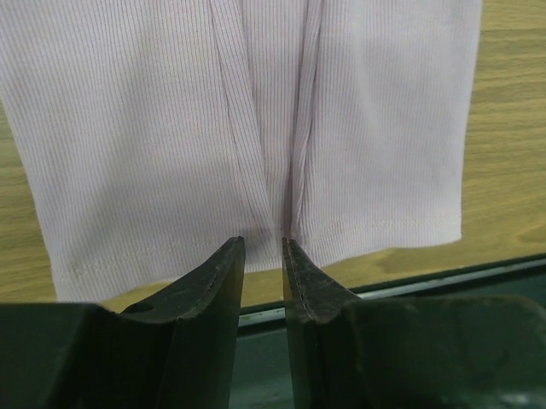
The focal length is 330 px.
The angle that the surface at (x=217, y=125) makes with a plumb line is 86°.
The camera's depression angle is 63°.
